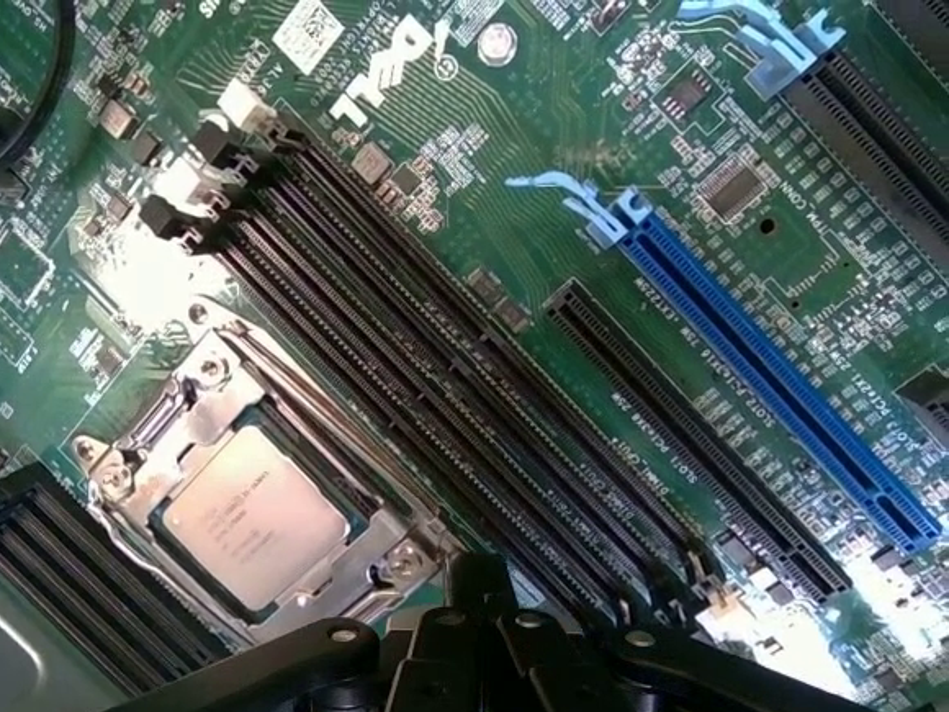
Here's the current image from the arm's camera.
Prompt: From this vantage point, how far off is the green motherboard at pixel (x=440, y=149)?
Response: 141mm

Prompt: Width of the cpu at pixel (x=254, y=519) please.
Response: 40mm

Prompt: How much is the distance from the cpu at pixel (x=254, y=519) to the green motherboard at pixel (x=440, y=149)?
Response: 103mm

